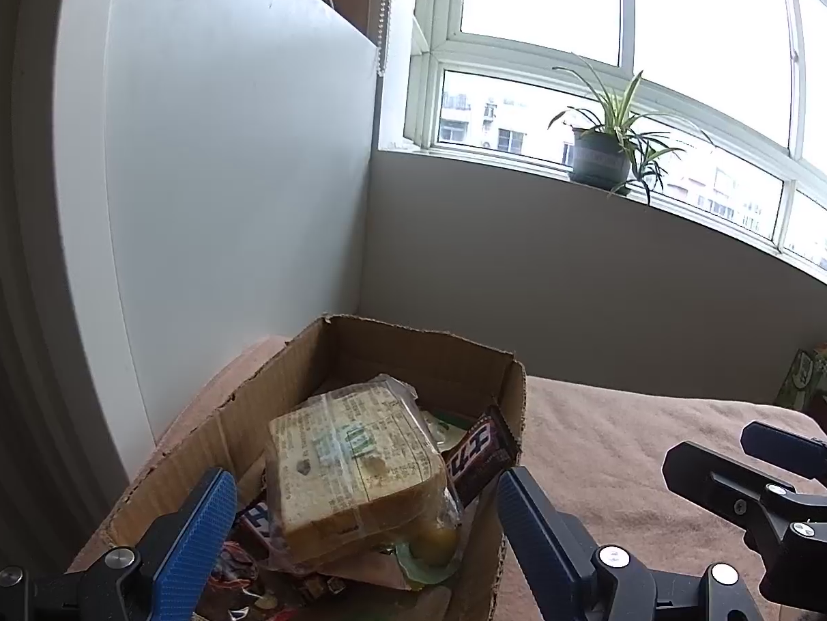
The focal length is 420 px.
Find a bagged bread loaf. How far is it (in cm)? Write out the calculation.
Position in the image: (357, 475)
Edge pixels: (269, 495), (433, 443)
Size in pixels = sqrt((433 - 269)^2 + (495 - 443)^2) = 172 px
Real size: about 8.5 cm
Distance = focal length * real size / size in pixels = 420 * 8.5 / 172 = 20.8 cm
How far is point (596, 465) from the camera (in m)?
0.297
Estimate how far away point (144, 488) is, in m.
0.182
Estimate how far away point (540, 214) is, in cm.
69.1
